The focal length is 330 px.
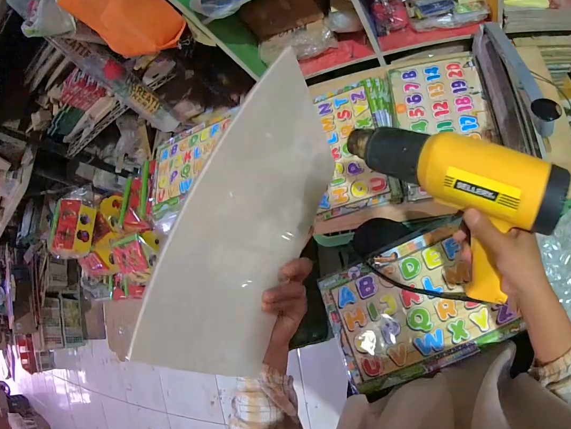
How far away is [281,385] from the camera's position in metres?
0.362

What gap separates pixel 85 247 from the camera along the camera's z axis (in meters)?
1.170

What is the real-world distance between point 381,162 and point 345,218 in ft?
1.120

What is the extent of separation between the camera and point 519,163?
0.232m

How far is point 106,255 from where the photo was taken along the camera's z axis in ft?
4.028

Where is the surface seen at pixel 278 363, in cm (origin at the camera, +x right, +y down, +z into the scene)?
(-1.6, 18.2, 38.1)

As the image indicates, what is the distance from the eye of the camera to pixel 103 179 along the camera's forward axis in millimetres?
1354

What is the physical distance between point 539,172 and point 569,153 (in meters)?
0.419

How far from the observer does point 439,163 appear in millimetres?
277

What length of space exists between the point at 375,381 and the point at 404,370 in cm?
5.1

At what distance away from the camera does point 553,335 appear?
239mm

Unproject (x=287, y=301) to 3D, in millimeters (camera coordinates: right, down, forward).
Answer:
(1, 98, 368)

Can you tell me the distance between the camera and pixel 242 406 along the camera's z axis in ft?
1.197

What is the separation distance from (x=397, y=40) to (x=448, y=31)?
0.406 ft

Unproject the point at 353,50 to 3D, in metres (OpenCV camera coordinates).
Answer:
(0.142, -0.407, 0.727)

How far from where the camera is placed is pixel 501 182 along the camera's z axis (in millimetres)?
241
